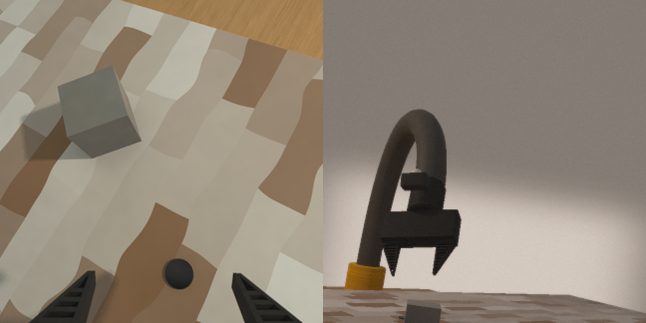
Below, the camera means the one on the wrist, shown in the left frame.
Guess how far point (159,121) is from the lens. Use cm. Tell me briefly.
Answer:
About 22.9 cm from the camera.
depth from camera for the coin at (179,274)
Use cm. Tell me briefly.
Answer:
Approximately 18.5 cm.
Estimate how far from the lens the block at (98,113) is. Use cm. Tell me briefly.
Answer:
18.5 cm from the camera.
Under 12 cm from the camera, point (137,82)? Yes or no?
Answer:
no
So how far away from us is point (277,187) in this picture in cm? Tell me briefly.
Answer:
Approximately 19.7 cm.
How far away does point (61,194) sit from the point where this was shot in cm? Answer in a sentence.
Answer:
It's roughly 21.9 cm from the lens.
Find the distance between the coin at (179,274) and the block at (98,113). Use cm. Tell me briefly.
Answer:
Close to 12.9 cm.
